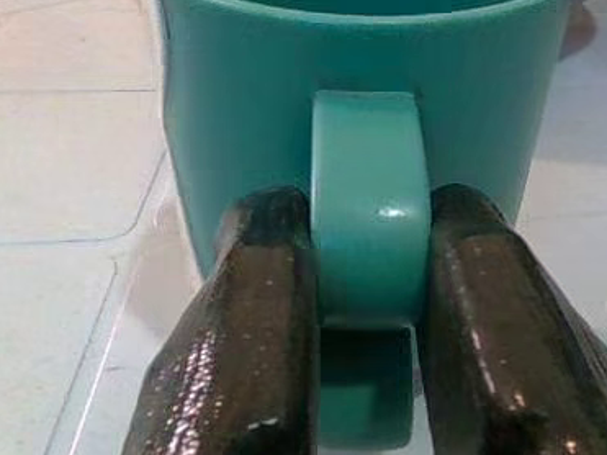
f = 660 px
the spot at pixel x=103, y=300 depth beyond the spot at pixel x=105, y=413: 2.9 centimeters
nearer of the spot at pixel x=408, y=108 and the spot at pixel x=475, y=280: the spot at pixel x=475, y=280
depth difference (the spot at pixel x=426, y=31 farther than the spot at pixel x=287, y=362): 2.8 centimeters
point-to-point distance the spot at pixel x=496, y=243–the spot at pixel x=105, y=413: 11.5 centimeters
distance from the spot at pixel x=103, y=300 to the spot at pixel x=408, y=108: 12.2 centimeters
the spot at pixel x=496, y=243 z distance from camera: 7.3 centimeters
